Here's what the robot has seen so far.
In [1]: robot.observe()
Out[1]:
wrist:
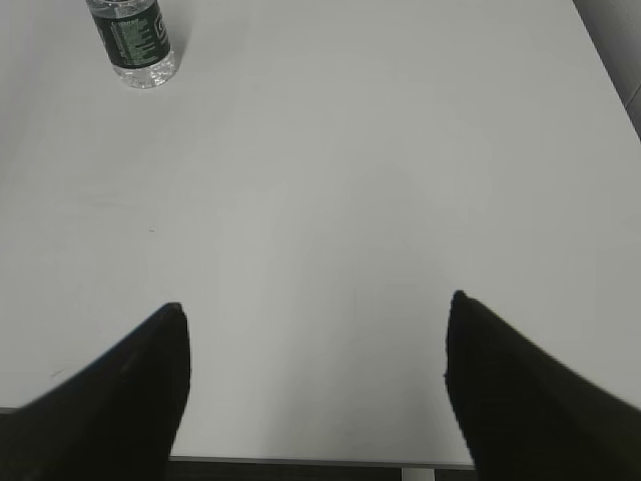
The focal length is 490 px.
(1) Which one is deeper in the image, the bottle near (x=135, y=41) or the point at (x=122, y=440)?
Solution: The bottle near (x=135, y=41)
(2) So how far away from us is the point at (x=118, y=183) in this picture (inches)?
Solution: Approx. 17.5 inches
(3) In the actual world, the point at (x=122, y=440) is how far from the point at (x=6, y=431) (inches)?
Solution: Approx. 0.7 inches
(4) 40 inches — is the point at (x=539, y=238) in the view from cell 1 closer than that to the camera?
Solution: Yes
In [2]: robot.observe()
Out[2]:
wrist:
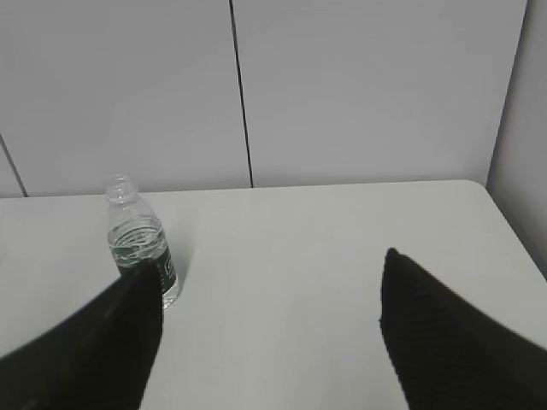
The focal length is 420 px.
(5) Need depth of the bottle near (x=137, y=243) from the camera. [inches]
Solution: Approx. 17.9 inches
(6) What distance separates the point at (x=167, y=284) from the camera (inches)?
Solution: Approx. 19.7 inches
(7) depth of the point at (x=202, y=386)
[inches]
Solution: Approx. 17.4 inches
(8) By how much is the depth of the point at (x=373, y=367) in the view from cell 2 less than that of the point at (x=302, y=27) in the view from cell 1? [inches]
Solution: 5.1 inches
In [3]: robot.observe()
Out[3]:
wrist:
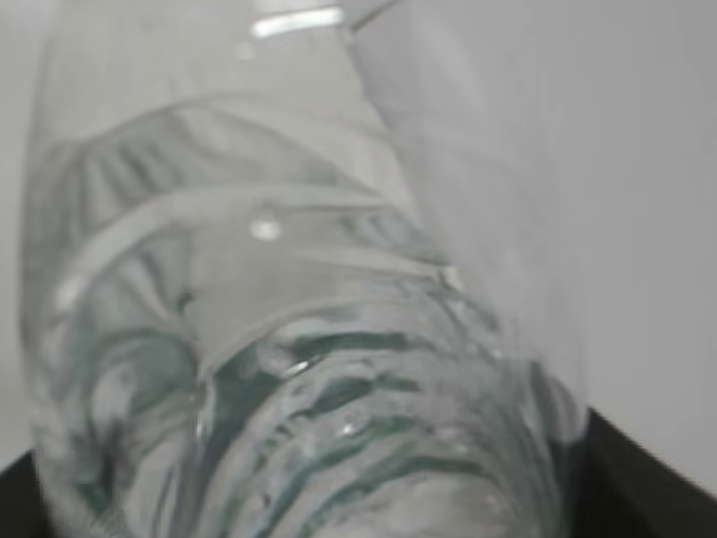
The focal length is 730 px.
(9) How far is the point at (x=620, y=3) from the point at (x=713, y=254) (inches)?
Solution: Approx. 5.1 inches
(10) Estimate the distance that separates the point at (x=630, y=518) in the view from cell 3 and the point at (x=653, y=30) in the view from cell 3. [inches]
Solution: Approx. 12.7 inches
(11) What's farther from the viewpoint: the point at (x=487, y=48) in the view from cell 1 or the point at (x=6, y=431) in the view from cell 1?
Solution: The point at (x=487, y=48) in the view from cell 1
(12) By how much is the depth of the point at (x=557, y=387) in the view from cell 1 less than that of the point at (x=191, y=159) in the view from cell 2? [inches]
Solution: 25.6 inches
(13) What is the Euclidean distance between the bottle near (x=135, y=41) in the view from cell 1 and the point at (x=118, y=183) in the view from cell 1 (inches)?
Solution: Approx. 5.1 inches
